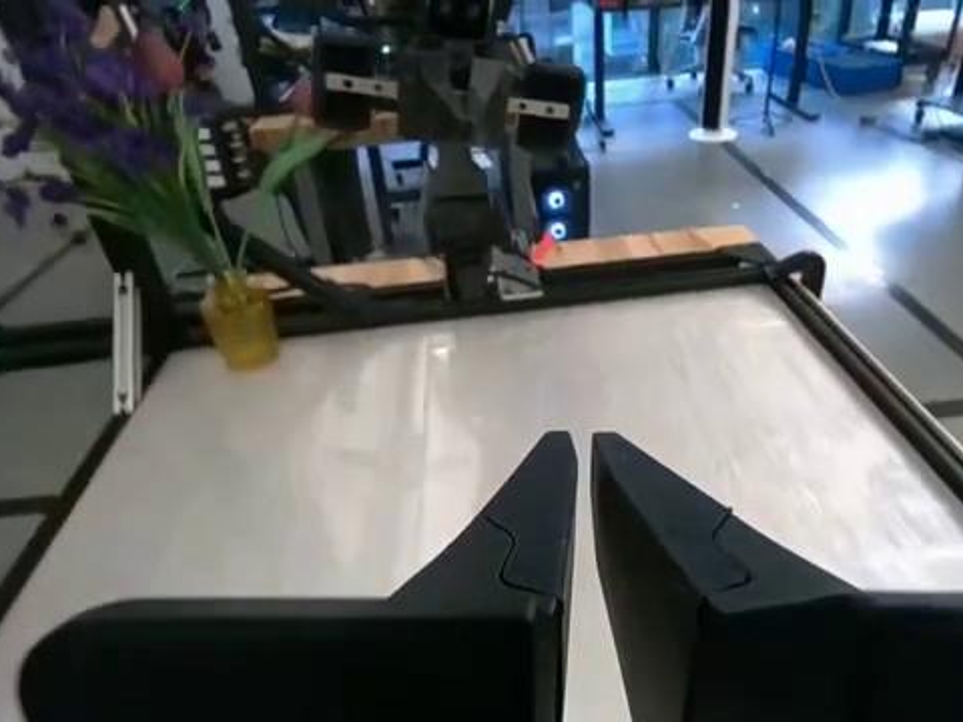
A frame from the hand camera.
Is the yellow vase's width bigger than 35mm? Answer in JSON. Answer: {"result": true}
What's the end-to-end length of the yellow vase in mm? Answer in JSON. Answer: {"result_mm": 113}
